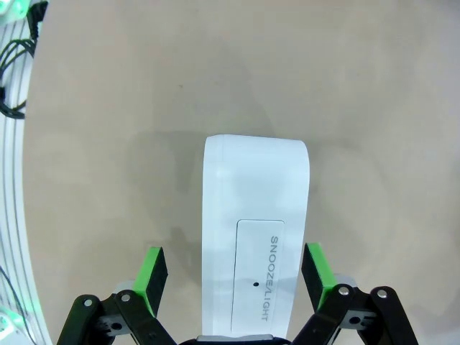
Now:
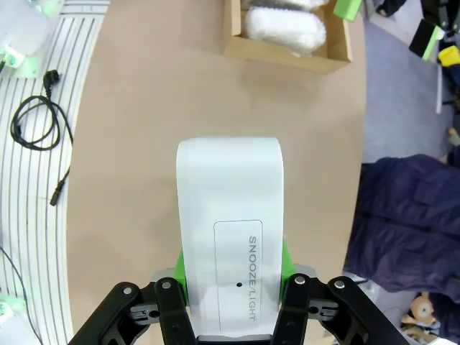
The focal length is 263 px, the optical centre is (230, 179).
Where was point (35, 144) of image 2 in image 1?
[20, 109]
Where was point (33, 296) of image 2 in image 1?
[34, 311]
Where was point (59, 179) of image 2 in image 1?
hidden
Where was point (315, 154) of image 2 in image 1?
out of view
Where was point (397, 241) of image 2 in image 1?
out of view
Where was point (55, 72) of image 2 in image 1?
[44, 3]
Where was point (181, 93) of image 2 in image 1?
out of view
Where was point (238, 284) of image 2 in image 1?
moved
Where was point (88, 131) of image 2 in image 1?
[49, 71]
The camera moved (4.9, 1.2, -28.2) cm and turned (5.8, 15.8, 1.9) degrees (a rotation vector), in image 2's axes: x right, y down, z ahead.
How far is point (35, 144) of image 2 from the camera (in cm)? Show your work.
In image 1: (20, 109)
Lens distortion: too large to triangulate
Depth by eye ~ 50.2 cm
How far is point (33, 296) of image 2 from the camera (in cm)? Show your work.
In image 1: (34, 311)
Lens distortion: too large to triangulate
Depth by eye ~ 51.1 cm
